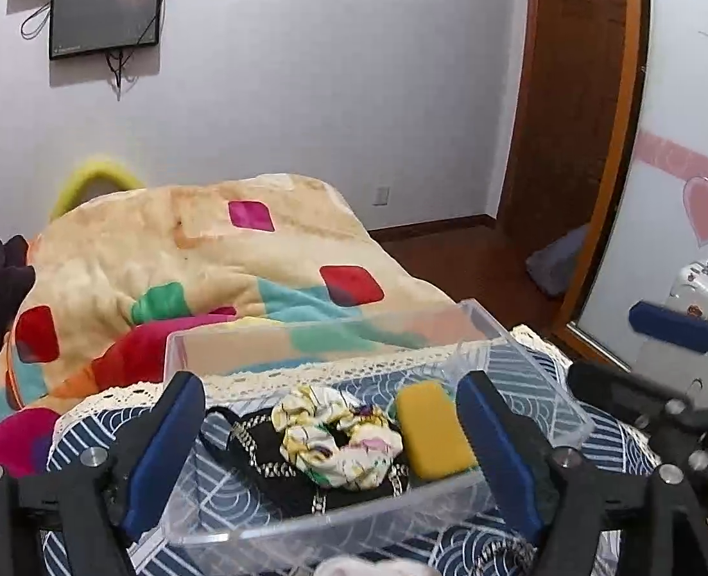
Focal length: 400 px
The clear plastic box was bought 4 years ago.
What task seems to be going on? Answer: A robot seems to be sorting small items into or out of a clear plastic box.
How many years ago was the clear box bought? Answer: The clear plastic box was bought 4 years ago.
Depth check: which is nearer the camera, the point at 563,183 or the colourful blanket located at 216,270? Answer: The colourful blanket located at 216,270
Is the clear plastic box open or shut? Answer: The clear plastic box is open at the top.
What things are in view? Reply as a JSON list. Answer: ["bed", "colourful blanket", "clear plastic box", "scrunchie", "yellow sponge", "patterned tablecloth", "wall-mounted screen", "wall outlet", "robot grippers"]
